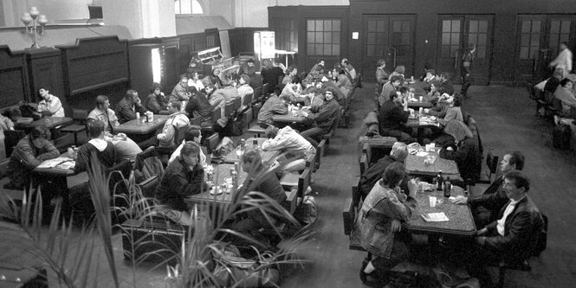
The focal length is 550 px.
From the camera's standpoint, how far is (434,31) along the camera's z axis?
18.9 meters

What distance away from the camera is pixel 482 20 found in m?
18.5

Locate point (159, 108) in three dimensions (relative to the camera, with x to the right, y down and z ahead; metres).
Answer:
(-2.63, -0.73, 11.21)

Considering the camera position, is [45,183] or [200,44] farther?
[200,44]

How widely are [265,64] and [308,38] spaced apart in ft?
17.2

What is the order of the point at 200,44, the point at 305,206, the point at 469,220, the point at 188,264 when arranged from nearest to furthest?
1. the point at 188,264
2. the point at 469,220
3. the point at 305,206
4. the point at 200,44

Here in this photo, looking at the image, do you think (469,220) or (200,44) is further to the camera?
(200,44)

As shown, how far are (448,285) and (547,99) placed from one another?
900 cm

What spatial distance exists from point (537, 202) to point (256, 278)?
5193 mm

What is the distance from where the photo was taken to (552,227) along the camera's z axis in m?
7.11

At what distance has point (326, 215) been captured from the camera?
753 centimetres

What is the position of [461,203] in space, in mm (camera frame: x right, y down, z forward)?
(1828, 631, 5773)

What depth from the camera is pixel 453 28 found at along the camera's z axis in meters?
18.8

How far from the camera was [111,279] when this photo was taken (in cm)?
571

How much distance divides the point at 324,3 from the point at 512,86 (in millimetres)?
7436

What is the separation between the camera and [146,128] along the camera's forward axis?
30.6ft

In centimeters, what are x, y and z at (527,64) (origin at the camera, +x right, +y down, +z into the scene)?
(803, -268, 1838)

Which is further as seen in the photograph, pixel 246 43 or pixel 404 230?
pixel 246 43

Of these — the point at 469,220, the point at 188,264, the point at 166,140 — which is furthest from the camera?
the point at 166,140

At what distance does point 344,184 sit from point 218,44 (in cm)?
1278

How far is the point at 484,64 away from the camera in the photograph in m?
18.7

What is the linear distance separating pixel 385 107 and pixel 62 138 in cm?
603

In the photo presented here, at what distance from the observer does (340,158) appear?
10.3 metres
